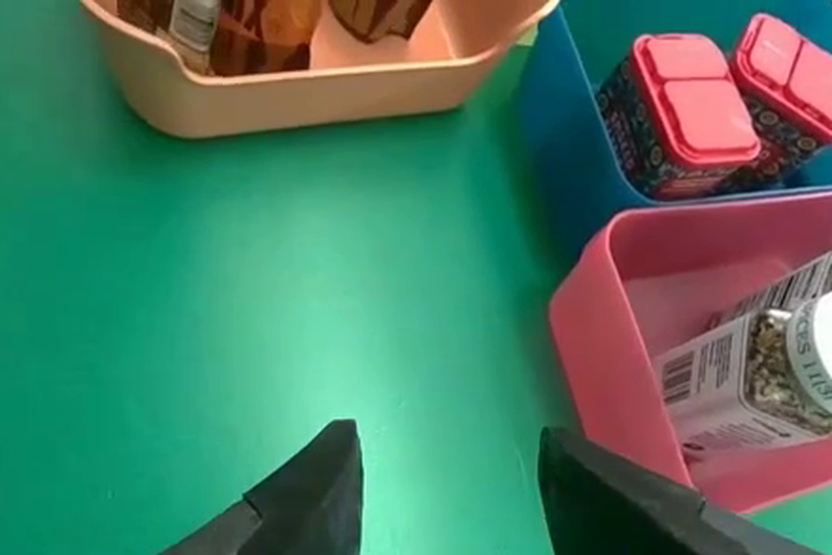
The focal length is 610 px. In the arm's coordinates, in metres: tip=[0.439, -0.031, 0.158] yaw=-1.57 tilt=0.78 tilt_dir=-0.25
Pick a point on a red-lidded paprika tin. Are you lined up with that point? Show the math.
Red-lidded paprika tin: at (680, 125)
Spot straight below the gripper: (333, 530)
Error right in the picture ≈ 0.131 m
Error up in the picture ≈ 0.164 m
Picture right, in the arm's axes = (cos(yaw), sin(yaw)) = (cos(-1.57), sin(-1.57)) = (0.001, -1.000)
Picture up, in the arm's axes = (-sin(yaw), cos(yaw)) = (1.000, 0.001)
Move = error right × picture right + error up × picture up = 0.131 × (0.001, -1.000) + 0.164 × (1.000, 0.001) = (0.164, -0.131) m
New position = tip + move = (0.439, -0.031) + (0.164, -0.131) = (0.603, -0.162) m
Distance to move = √(0.164² + (-0.131)²) = 0.210 m
Lined up (within 0.02 m)? 0.210 ≥ 0.02, so no
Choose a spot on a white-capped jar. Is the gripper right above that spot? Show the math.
White-capped jar: at (789, 374)
Spot straight below the gripper: (333, 530)
Error right in the picture ≈ 0.154 m
Error up in the picture ≈ 0.050 m
Picture right, in the arm's axes = (cos(yaw), sin(yaw)) = (cos(-1.57), sin(-1.57)) = (0.001, -1.000)
Picture up, in the arm's axes = (-sin(yaw), cos(yaw)) = (1.000, 0.001)
Move = error right × picture right + error up × picture up = 0.154 × (0.001, -1.000) + 0.050 × (1.000, 0.001) = (0.050, -0.154) m
New position = tip + move = (0.439, -0.031) + (0.050, -0.154) = (0.489, -0.185) m
Distance to move = √(0.050² + (-0.154)²) = 0.162 m
Lined up (within 0.02 m)? 0.162 ≥ 0.02, so no
